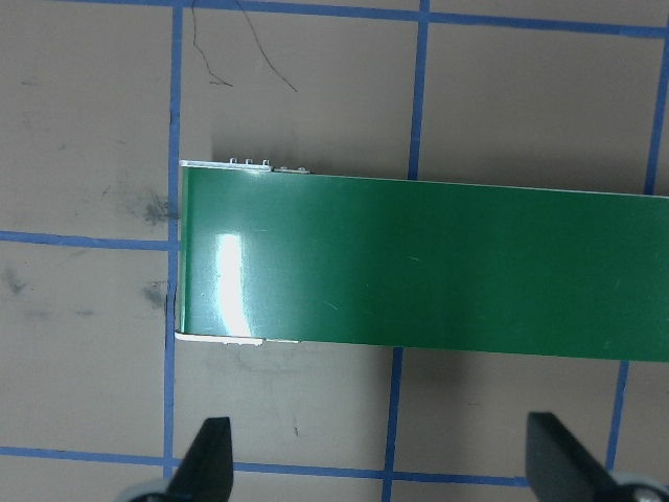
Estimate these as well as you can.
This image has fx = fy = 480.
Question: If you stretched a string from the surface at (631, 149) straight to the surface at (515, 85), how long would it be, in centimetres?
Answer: 13.5 centimetres

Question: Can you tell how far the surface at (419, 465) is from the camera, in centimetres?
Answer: 52.7 centimetres

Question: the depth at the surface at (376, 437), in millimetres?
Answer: 524 millimetres

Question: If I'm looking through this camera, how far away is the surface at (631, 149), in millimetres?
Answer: 487 millimetres

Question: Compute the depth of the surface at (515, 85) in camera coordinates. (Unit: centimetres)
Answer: 48.1 centimetres

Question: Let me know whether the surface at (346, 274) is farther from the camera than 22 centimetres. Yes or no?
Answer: Yes

